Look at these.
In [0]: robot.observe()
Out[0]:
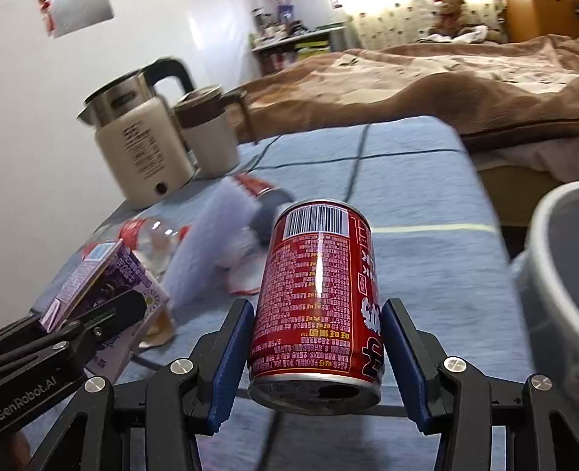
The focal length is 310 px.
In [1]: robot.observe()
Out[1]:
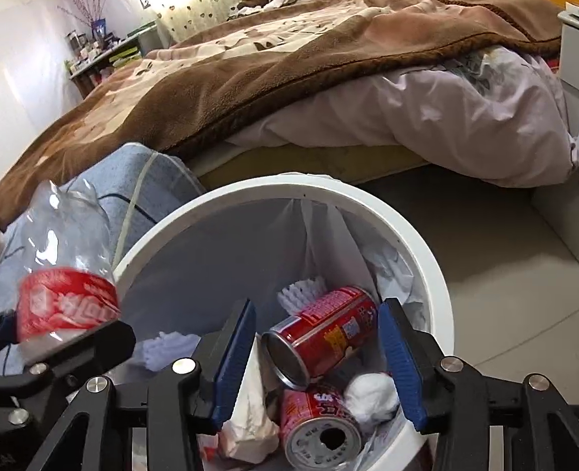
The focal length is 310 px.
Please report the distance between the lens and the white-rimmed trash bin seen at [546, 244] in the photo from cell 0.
The camera sees the white-rimmed trash bin seen at [546, 244] in the photo from cell 0 at a depth of 17.3 cm.
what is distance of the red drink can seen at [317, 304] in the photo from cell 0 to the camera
Measured from the camera, the red drink can seen at [317, 304] in the photo from cell 0 is 9.8 cm away.
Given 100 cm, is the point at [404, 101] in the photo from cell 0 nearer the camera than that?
yes
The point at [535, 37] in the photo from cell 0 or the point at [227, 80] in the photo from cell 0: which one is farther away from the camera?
Comparing the point at [535, 37] in the photo from cell 0 with the point at [227, 80] in the photo from cell 0, the object at greater depth is the point at [227, 80] in the photo from cell 0.
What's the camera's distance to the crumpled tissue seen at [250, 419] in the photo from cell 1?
The camera is separated from the crumpled tissue seen at [250, 419] in the photo from cell 1 by 16.3 cm.
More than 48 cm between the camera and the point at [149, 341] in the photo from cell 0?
no
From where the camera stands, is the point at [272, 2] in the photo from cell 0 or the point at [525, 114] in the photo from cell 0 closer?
Between the point at [272, 2] in the photo from cell 0 and the point at [525, 114] in the photo from cell 0, the lens is nearest to the point at [525, 114] in the photo from cell 0.
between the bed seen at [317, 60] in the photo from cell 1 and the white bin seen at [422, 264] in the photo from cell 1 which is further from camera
As for the bed seen at [317, 60] in the photo from cell 1 and the white bin seen at [422, 264] in the photo from cell 1, the farther away is the bed.
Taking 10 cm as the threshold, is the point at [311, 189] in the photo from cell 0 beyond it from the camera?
yes
